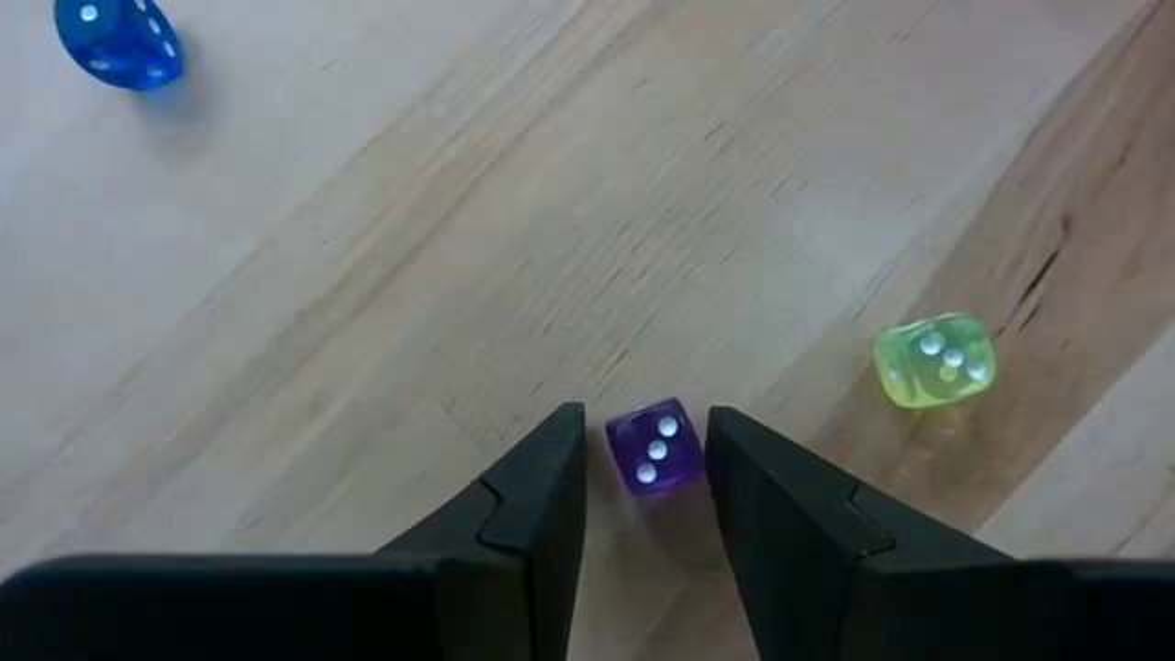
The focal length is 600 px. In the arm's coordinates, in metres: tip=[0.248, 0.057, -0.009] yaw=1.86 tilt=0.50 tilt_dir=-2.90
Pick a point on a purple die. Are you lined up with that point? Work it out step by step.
Purple die: pixel (654, 450)
Where the gripper would land: (647, 439)
Gap right in the picture ≈ 0.000 m
Gap up in the picture ≈ -0.002 m
Picture right, in the arm's axes = (cos(yaw), sin(yaw)) = (cos(1.86), sin(1.86)) = (-0.285, 0.958)
Picture up, in the arm's axes = (-sin(yaw), cos(yaw)) = (-0.958, -0.285)
Move = gap right × picture right + gap up × picture up = 0.000 × (-0.285, 0.958) + (-0.002) × (-0.958, -0.285) = (0.002, 0.001) m
Goal = tip + move = (0.248, 0.057) + (0.002, 0.001) = (0.250, 0.058) m
Length of the move = √(0.002² + 0.001²) = 0.002 m
Lined up (within 0.02 m)? 0.002 < 0.02, so yes
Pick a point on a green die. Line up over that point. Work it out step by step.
Green die: pixel (933, 360)
Where the gripper would land: (647, 439)
Gap right in the picture ≈ 0.044 m
Gap up in the picture ≈ 0.012 m
Picture right, in the arm's axes = (cos(yaw), sin(yaw)) = (cos(1.86), sin(1.86)) = (-0.285, 0.958)
Picture up, in the arm's axes = (-sin(yaw), cos(yaw)) = (-0.958, -0.285)
Move = gap right × picture right + gap up × picture up = 0.044 × (-0.285, 0.958) + 0.012 × (-0.958, -0.285) = (-0.024, 0.039) m
Goal = tip + move = (0.248, 0.057) + (-0.024, 0.039) = (0.224, 0.096) m
Length of the move = √((-0.024)² + 0.039²) = 0.046 m
Lined up before moving (within 0.02 m)? 0.046 ≥ 0.02, so no
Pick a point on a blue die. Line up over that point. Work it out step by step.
Blue die: pixel (120, 43)
Where the gripper would land: (647, 439)
Gap right in the picture ≈ -0.093 m
Gap up in the picture ≈ 0.069 m
Picture right, in the arm's axes = (cos(yaw), sin(yaw)) = (cos(1.86), sin(1.86)) = (-0.285, 0.958)
Picture up, in the arm's axes = (-sin(yaw), cos(yaw)) = (-0.958, -0.285)
Move = gap right × picture right + gap up × picture up = -0.093 × (-0.285, 0.958) + 0.069 × (-0.958, -0.285) = (-0.040, -0.109) m
Goal = tip + move = (0.248, 0.057) + (-0.040, -0.109) = (0.208, -0.052) m
Length of the move = √((-0.040)² + (-0.109)²) = 0.116 m
Lined up before moving (within 0.02 m)? 0.116 ≥ 0.02, so no
